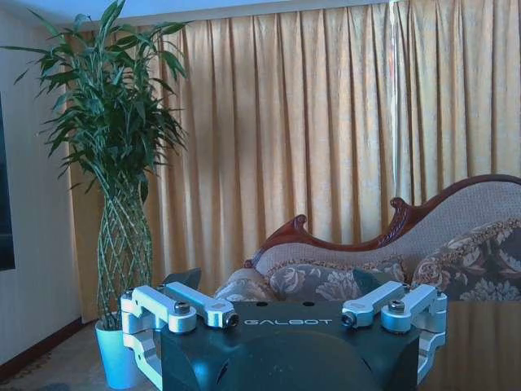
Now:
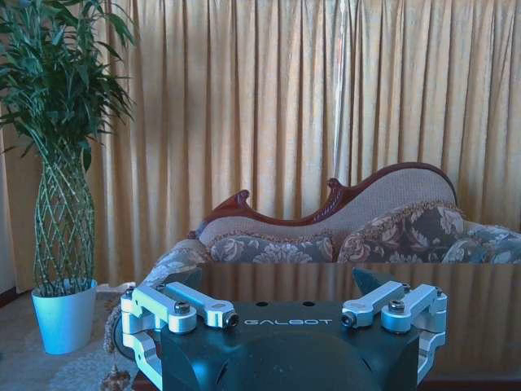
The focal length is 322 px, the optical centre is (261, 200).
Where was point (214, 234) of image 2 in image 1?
[272, 262]
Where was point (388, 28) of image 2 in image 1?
[445, 34]
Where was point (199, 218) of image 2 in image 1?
[253, 247]
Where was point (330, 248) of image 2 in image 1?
[401, 275]
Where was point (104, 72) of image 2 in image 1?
[159, 106]
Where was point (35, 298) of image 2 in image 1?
[98, 331]
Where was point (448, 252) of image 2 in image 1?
out of view
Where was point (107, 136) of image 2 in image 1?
[162, 167]
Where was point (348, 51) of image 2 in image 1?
[401, 62]
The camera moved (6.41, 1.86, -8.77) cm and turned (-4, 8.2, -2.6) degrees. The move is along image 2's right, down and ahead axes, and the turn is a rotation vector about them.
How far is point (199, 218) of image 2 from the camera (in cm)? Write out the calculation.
Match in image 1: (253, 247)
Lens distortion: small
Corrected for the turn = (253, 247) rotated by (4, -8.2, 2.6) degrees = (205, 223)
Disparity in x = 205 - 199 = 6 px, too small to triangulate
Estimated depth ~ 251.8 cm
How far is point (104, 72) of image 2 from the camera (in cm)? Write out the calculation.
Match in image 1: (159, 106)
Lens distortion: small
Corrected for the turn = (159, 106) rotated by (4, -8.2, 2.6) degrees = (108, 69)
Disparity in x = 108 - 104 = 4 px, too small to triangulate
Estimated depth ~ 232.1 cm
